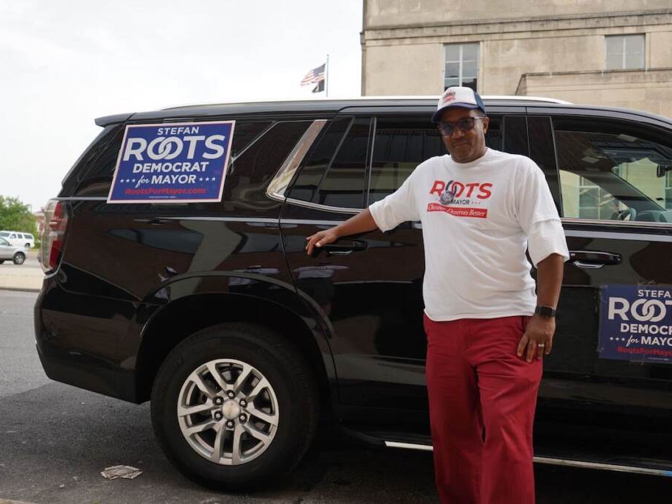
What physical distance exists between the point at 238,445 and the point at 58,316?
3.77 feet

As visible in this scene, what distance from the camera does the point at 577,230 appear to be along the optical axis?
2898mm

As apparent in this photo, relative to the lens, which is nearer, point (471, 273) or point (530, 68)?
point (471, 273)

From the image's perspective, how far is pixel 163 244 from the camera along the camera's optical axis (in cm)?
323

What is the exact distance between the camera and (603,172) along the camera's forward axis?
3087 millimetres

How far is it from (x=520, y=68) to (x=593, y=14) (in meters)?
2.80

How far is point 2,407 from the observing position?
15.9 ft

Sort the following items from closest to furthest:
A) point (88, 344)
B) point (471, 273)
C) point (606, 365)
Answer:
point (471, 273), point (606, 365), point (88, 344)

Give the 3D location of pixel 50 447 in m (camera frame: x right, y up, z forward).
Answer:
(-1.71, -1.17, 3.94)

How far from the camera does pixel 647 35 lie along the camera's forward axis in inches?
853

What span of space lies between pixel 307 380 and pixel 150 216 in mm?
1127

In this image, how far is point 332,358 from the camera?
3049 millimetres

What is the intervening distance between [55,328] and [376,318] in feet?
5.50

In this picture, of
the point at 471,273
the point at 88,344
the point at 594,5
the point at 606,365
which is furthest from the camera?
the point at 594,5

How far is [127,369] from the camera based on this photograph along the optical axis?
3.25 meters

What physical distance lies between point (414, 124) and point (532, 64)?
20964mm

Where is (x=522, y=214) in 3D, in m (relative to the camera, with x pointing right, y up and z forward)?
(0.65, 0.13, 2.32)

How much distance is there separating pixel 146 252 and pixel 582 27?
72.4ft

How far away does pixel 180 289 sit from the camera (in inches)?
125

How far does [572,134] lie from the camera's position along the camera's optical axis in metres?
3.09

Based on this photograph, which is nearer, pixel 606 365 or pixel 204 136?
pixel 606 365

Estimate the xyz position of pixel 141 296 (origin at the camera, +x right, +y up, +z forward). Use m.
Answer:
(-0.95, -0.22, 3.23)

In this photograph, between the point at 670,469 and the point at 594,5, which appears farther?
the point at 594,5
